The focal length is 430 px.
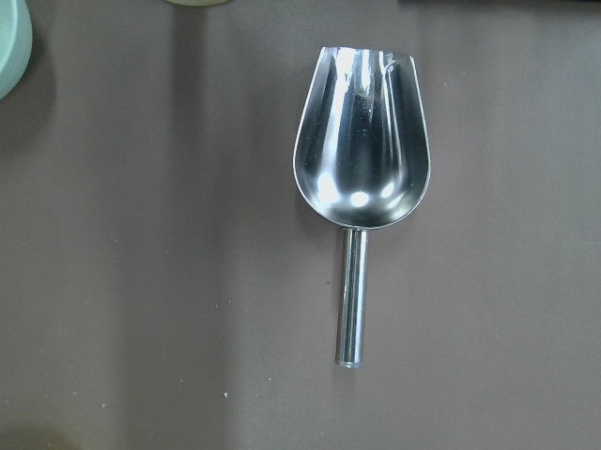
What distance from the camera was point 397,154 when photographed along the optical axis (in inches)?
12.34

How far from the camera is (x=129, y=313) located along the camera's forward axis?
13.47 inches

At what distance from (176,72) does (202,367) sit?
23.3cm

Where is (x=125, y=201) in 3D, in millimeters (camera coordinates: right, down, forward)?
(-138, -18, 341)

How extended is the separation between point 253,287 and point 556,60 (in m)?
0.301

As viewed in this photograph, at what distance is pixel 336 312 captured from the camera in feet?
1.132

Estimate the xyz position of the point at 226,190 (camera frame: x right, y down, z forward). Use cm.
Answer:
(-5.9, -2.6, 34.2)

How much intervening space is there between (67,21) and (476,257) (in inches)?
14.63

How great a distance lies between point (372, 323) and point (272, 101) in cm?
19.3

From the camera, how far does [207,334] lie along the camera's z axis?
34.3cm

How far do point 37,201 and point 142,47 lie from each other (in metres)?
0.146

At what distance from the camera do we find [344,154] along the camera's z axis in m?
0.321

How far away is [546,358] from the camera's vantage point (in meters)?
0.348

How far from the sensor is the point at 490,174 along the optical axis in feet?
1.131

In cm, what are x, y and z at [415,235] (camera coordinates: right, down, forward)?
(9.0, 1.0, 34.4)

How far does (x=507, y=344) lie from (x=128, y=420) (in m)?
0.308

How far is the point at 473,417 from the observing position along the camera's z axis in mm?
347

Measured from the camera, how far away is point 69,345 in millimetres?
342
